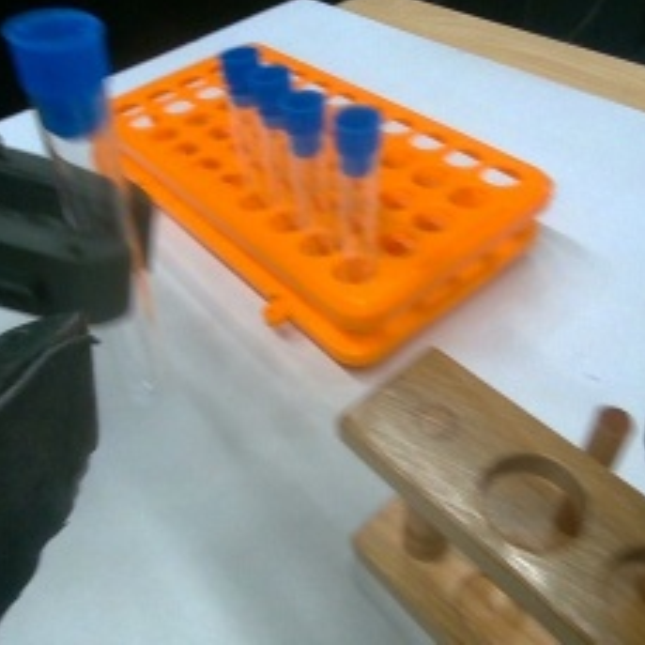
What does the blue cap at 54,38 measure across?
[A] 5.8 cm [B] 1.6 cm [C] 11.0 cm [D] 3.1 cm
[B]

Longest side of the blue cap at 54,38 — how long?
[A] 2.3 cm [B] 1.3 cm
[A]

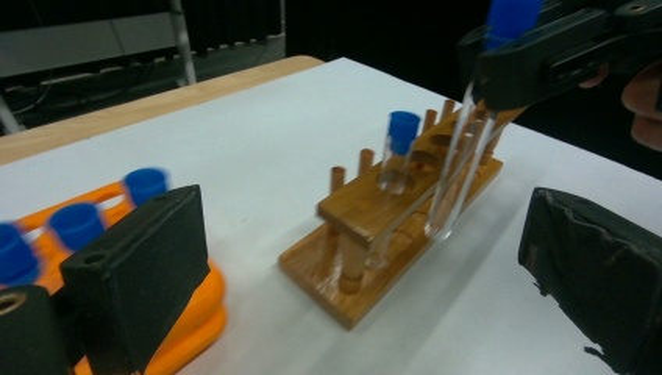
What does the test tube at 405,121 measure across? [centimetres]
1.3 cm

Longest side of the test tube at 405,121 — how long?
[A] 7.1 cm [B] 4.3 cm [C] 11.6 cm [D] 2.6 cm
[B]

